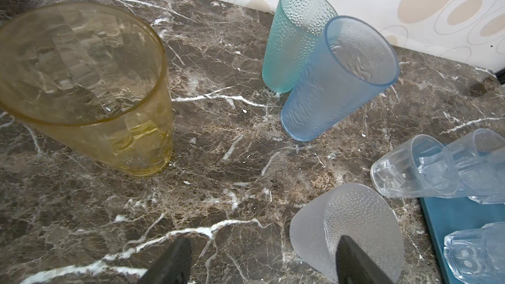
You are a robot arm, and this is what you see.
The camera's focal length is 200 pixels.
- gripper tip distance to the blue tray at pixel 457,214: 15.6 in.
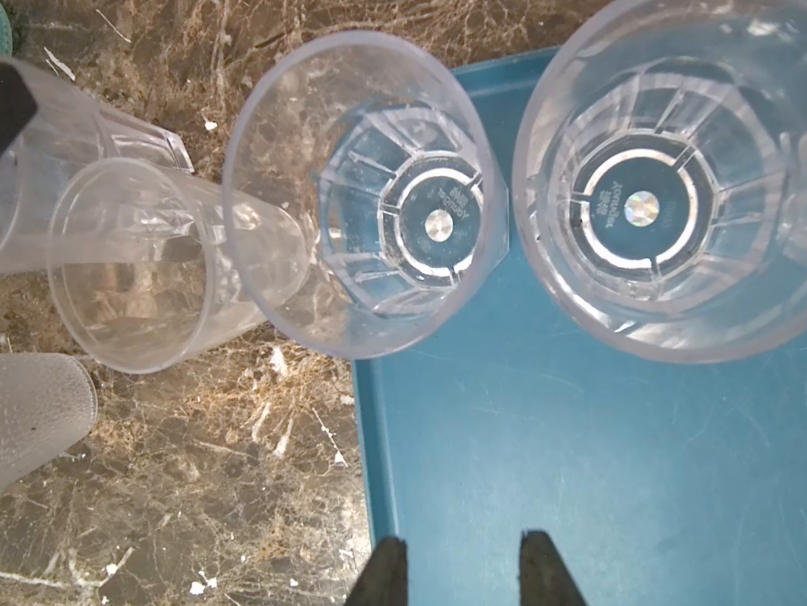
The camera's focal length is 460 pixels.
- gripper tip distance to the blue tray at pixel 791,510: 6.8 in.
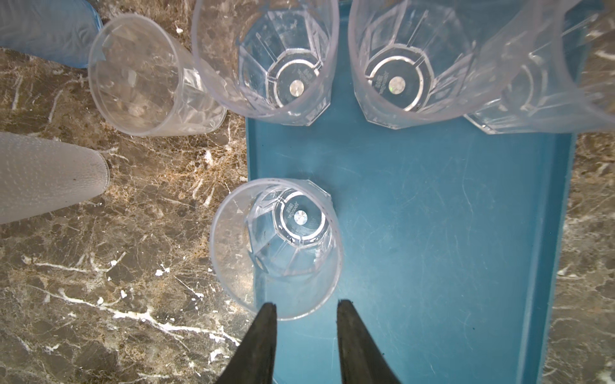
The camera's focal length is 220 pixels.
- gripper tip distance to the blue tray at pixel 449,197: 6.6 in.
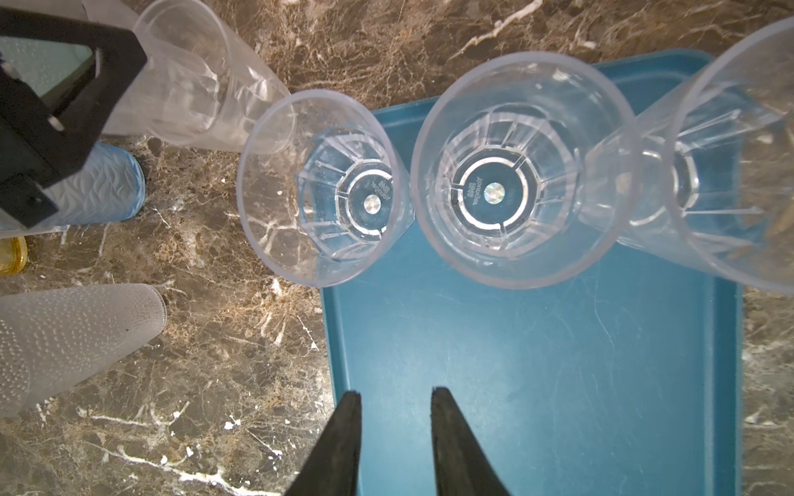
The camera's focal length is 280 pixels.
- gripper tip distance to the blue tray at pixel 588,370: 6.7 in.
